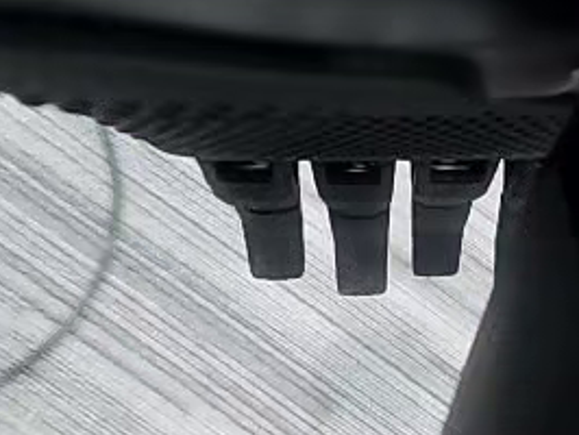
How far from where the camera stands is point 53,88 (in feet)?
0.247

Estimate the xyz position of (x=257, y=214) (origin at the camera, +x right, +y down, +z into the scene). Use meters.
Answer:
(-0.007, -0.001, 0.155)

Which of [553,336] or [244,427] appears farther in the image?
[244,427]

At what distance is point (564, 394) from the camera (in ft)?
0.225

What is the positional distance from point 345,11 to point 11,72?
34 mm

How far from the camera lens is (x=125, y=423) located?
597mm

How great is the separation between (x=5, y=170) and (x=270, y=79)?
0.616 m

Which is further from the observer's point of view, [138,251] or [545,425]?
[138,251]

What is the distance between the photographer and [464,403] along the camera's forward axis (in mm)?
87

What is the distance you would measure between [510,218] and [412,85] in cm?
5.2

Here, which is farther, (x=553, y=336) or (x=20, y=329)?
(x=20, y=329)

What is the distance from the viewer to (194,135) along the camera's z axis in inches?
3.66

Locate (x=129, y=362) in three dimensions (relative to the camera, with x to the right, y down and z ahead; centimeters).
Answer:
(-13.3, 12.5, 60.8)

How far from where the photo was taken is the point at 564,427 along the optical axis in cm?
6.9

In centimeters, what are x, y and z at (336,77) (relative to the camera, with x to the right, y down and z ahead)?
(0.5, -1.4, 6.7)

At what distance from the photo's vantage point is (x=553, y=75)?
0.066 meters

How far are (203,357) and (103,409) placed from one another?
8.9 cm

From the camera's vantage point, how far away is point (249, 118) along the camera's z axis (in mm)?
84

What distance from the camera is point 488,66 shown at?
64mm

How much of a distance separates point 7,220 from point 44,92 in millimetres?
595

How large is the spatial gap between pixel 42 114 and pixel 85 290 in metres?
0.165
